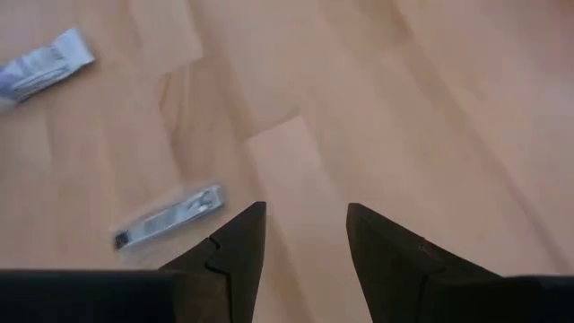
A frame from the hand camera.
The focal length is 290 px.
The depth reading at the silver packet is 183 mm.
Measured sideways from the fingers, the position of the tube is 198 mm to the left.
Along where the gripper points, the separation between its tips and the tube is 141 mm.
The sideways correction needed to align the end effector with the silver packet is 86 mm to the left.
